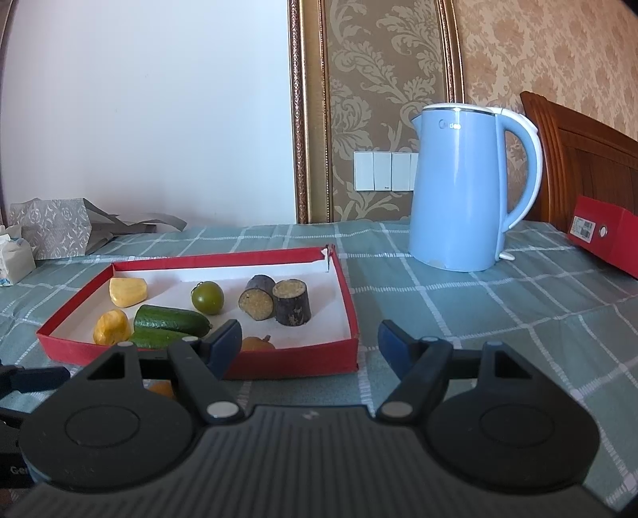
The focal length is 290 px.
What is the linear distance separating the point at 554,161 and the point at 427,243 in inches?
21.60

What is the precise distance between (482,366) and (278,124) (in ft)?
2.388

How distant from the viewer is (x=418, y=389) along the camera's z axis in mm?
63

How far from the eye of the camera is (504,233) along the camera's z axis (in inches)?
14.36

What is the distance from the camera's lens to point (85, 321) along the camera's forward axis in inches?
10.79

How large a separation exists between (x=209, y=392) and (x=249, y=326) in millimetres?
226

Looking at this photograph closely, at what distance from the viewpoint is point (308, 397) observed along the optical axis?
0.200m

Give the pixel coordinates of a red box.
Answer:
(606,235)

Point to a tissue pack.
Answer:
(14, 259)

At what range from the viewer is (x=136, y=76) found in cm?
62.9

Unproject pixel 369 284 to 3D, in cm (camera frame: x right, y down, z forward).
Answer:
(7.4, 4.0, 36.0)

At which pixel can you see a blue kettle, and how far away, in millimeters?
(463,187), 355 millimeters

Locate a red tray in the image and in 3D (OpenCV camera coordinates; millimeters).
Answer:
[295,363], at (-10, 81, 206)

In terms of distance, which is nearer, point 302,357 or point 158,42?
point 302,357

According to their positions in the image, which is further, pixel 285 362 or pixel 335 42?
pixel 335 42

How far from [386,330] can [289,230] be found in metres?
0.476

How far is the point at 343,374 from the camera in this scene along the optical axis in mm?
219

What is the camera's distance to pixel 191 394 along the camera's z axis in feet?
0.199

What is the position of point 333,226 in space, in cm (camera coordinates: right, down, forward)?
(4.9, -4.9, 58.2)

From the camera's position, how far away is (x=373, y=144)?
2.044 feet

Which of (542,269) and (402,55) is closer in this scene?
(542,269)
